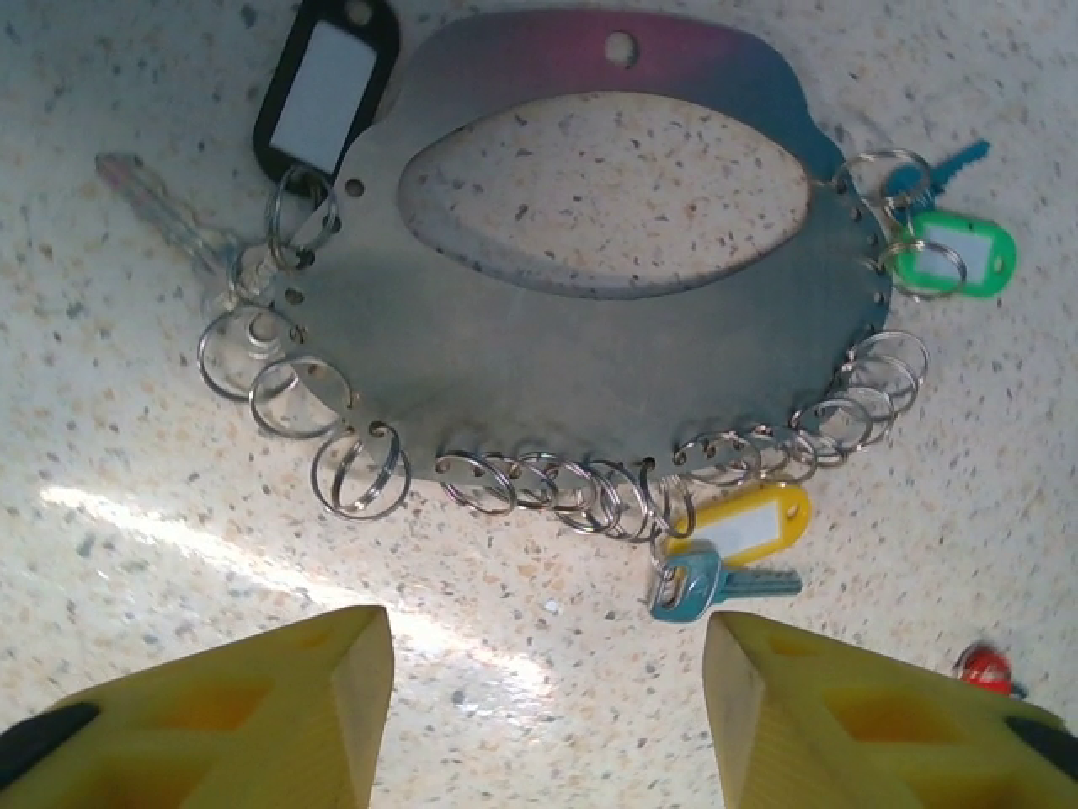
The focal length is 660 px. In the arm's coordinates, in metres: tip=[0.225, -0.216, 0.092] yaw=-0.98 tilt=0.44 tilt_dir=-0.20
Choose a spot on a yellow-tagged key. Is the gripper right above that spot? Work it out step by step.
Yellow-tagged key: at (758, 523)
Going straight down, the gripper lands at: (449, 487)
Error right in the image ≈ 0.094 m
Error up in the image ≈ -0.020 m
Image right, in the arm's axes = (cos(yaw), sin(yaw)) = (cos(-0.98), sin(-0.98)) = (0.557, -0.830)
Image up, in the arm's axes = (-sin(yaw), cos(yaw)) = (0.830, 0.557)
Move = error right × image right + error up × image up = 0.094 × (0.557, -0.830) + (-0.020) × (0.830, 0.557) = (0.036, -0.089) m
Target = tip + move = (0.225, -0.216) + (0.036, -0.089) = (0.261, -0.305) m
Length of the move = √(0.036² + (-0.089)²) = 0.096 m
Lined up (within 0.02 m)? 0.096 ≥ 0.02, so no
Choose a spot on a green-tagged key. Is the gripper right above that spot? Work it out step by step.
Green-tagged key: at (982, 243)
Going straight down, the gripper lands at: (449, 487)
Error right in the image ≈ 0.169 m
Error up in the image ≈ 0.065 m
Image right, in the arm's axes = (cos(yaw), sin(yaw)) = (cos(-0.98), sin(-0.98)) = (0.557, -0.830)
Image up, in the arm's axes = (-sin(yaw), cos(yaw)) = (0.830, 0.557)
Move = error right × image right + error up × image up = 0.169 × (0.557, -0.830) + 0.065 × (0.830, 0.557) = (0.148, -0.104) m
Target = tip + move = (0.225, -0.216) + (0.148, -0.104) = (0.373, -0.320) m
Length of the move = √(0.148² + (-0.104)²) = 0.181 m
Lined up (within 0.02 m)? 0.181 ≥ 0.02, so no
